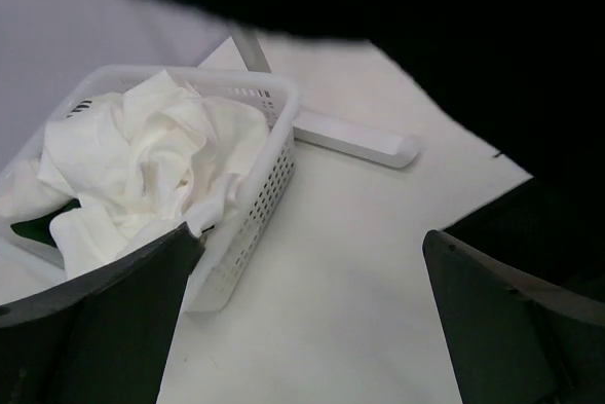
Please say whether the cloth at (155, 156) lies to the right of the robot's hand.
No.
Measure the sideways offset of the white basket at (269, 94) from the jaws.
Left: 48 millimeters.
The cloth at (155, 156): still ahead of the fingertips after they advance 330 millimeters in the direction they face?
No.
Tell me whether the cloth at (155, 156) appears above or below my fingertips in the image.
Above.
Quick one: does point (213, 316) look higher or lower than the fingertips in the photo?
Lower.
